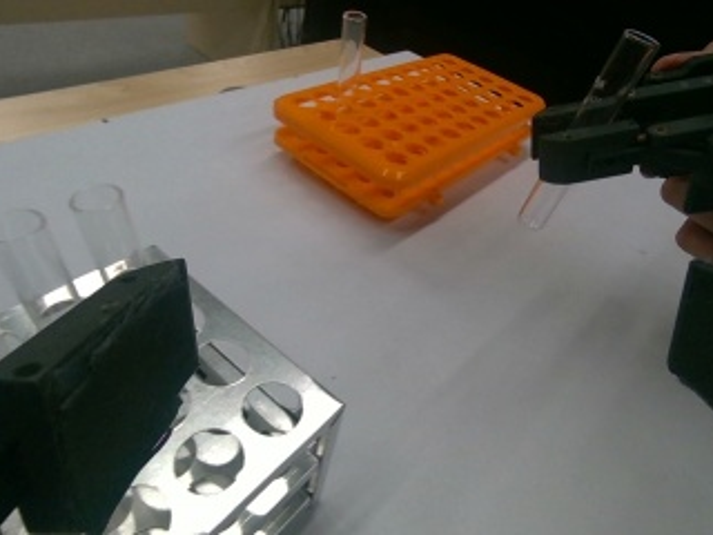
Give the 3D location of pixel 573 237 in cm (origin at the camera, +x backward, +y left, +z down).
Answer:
(-37.8, -17.4, -2.4)

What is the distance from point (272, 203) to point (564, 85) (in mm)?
923

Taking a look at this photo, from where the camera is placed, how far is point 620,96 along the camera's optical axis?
7.60 inches

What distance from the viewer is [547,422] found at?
24.8cm

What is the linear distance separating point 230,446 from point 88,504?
79 mm

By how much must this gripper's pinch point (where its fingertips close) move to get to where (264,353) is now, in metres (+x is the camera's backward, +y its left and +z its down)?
(-0.053, 0.046, 0.027)

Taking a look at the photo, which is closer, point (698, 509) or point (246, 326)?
point (246, 326)

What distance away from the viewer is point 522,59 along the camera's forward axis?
109.7 cm

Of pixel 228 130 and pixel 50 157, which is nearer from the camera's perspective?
pixel 50 157

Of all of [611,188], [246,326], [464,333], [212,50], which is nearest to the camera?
[246,326]

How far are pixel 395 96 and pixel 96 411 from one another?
1.230 ft

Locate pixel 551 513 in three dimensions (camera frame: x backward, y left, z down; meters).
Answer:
(-0.214, -0.088, 0.112)

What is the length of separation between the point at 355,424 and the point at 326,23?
4.685 feet

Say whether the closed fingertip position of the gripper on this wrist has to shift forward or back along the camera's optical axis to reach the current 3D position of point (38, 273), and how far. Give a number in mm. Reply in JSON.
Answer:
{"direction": "forward", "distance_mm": 30}

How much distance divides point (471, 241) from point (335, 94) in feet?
0.52

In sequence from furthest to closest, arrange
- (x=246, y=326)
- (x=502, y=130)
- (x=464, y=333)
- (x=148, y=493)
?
(x=502, y=130)
(x=464, y=333)
(x=246, y=326)
(x=148, y=493)

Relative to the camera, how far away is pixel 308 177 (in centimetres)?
37.7

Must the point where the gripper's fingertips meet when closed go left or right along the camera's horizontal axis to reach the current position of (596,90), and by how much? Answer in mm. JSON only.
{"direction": "right", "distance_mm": 85}

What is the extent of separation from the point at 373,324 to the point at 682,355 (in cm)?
20.0

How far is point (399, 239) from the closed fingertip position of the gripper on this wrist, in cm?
23.1

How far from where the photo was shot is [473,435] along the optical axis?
0.775 ft

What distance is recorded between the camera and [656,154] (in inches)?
7.58

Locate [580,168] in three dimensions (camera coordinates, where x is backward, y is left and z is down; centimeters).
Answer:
(-20.6, -9.8, -4.3)

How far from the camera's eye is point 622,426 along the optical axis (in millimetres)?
253

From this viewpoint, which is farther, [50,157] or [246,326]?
[50,157]

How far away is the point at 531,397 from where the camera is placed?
259 mm

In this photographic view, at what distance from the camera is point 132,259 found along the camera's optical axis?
0.17 meters
